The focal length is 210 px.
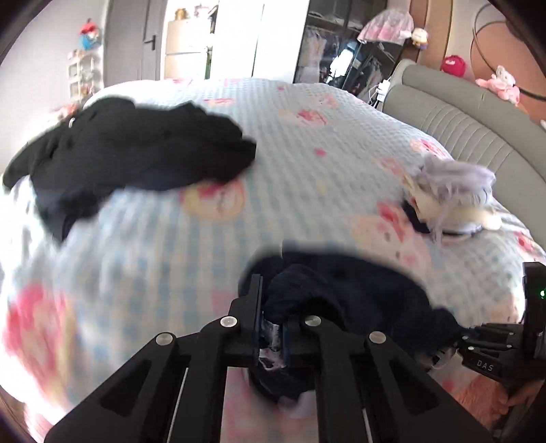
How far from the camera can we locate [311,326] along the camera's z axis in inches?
2.99

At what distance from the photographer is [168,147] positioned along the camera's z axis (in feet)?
1.11

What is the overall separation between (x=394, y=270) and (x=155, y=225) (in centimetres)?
33.0

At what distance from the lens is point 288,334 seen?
7.6cm

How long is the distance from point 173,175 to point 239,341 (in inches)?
11.56

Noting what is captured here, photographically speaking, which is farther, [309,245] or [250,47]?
[250,47]

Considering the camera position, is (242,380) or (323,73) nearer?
(242,380)

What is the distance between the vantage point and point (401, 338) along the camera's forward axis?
0.17 m

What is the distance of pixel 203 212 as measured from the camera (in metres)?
0.29

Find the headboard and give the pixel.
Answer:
(478, 126)

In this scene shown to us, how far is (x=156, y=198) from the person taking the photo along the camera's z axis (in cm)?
30.3

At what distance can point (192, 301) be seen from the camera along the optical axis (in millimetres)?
193

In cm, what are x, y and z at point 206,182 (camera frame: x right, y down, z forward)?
(-10.9, -8.0, 35.1)

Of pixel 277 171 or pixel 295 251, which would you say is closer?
pixel 295 251

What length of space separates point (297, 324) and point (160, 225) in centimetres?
24.7

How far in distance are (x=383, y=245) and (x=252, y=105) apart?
0.73 meters

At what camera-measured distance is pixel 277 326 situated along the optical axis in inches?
3.42

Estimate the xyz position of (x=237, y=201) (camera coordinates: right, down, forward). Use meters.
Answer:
(-0.048, -0.041, 0.320)

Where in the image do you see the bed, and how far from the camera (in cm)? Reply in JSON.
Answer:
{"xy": [307, 143], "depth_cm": 52.8}

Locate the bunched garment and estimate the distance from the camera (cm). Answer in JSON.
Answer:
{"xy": [345, 300], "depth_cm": 20.0}
